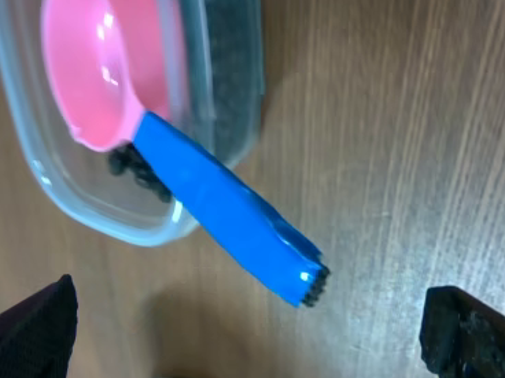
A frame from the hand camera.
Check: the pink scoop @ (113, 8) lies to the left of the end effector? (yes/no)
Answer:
yes
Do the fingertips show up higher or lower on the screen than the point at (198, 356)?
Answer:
higher
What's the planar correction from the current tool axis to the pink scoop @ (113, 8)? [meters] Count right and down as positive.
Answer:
(-0.054, -0.048)
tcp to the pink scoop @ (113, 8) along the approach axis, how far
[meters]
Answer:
0.098
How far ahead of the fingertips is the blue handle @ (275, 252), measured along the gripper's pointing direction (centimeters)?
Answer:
2.9
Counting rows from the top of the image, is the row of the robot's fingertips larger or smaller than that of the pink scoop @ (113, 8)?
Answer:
larger
